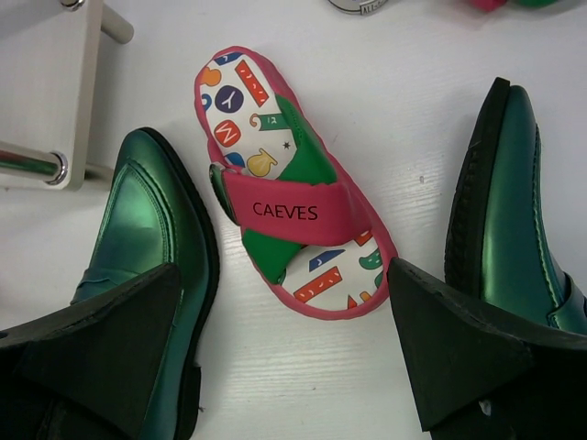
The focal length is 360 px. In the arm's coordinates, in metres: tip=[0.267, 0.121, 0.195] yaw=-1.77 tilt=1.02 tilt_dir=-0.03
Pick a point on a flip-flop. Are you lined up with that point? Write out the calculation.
Flip-flop: pixel (318, 243)
Spot straight below the gripper: (337, 268)
Error right in the picture ≈ -0.004 m
Error up in the picture ≈ 0.016 m
Picture right, in the arm's axes = (cos(yaw), sin(yaw)) = (cos(-1.77), sin(-1.77)) = (-0.198, -0.980)
Picture up, in the arm's axes = (-sin(yaw), cos(yaw)) = (0.980, -0.198)
Move = error right × picture right + error up × picture up = -0.004 × (-0.198, -0.980) + 0.016 × (0.980, -0.198) = (0.016, 0.001) m
Goal = tip + move = (0.267, 0.121) + (0.016, 0.001) = (0.283, 0.122) m
Length of the move = √(0.016² + 0.001²) = 0.016 m
Lined up (within 0.02 m)? 0.016 < 0.02, so yes
